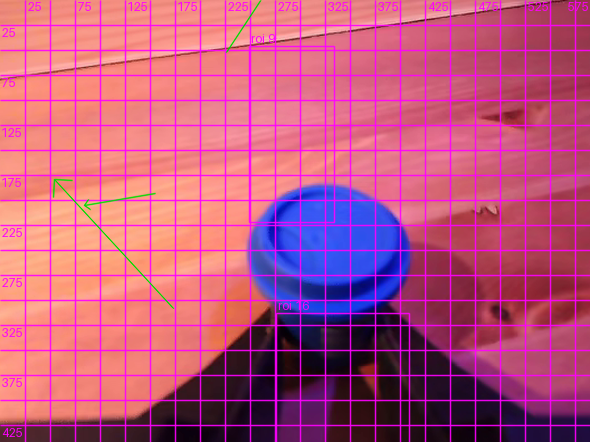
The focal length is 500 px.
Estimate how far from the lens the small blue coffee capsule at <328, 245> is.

About 0.109 metres

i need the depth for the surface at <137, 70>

About 0.232 metres

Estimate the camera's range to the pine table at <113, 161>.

About 0.190 metres

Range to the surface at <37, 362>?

About 0.136 metres

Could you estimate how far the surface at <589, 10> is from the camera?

About 0.265 metres

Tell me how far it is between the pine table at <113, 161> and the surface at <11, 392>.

About 0.089 metres

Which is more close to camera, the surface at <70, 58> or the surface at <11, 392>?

The surface at <11, 392>

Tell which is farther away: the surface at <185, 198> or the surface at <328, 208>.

The surface at <185, 198>

